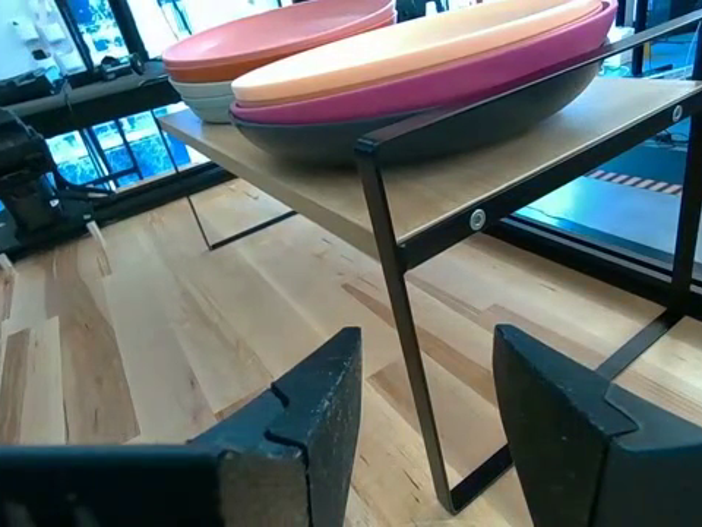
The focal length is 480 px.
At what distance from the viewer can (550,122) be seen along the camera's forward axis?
0.213 m

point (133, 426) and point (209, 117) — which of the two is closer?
point (133, 426)

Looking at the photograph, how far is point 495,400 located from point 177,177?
64.8 centimetres

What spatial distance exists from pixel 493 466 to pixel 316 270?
0.257 m

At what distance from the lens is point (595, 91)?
240 millimetres

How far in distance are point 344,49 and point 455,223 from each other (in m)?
0.200

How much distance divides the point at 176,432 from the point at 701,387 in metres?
0.313

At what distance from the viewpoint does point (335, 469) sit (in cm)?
7.4

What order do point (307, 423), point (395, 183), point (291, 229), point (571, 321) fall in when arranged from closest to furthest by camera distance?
point (307, 423) < point (395, 183) < point (571, 321) < point (291, 229)

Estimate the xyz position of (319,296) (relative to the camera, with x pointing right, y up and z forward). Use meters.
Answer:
(-0.026, -0.028, 0.412)

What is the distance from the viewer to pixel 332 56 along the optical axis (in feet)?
0.987

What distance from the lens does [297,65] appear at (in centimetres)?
28.5

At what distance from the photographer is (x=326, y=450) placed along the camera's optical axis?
6.7 cm

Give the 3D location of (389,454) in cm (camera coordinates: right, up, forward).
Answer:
(2.2, -10.5, 25.8)

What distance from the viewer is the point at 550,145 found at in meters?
0.191

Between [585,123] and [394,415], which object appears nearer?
[585,123]

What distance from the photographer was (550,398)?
0.241ft
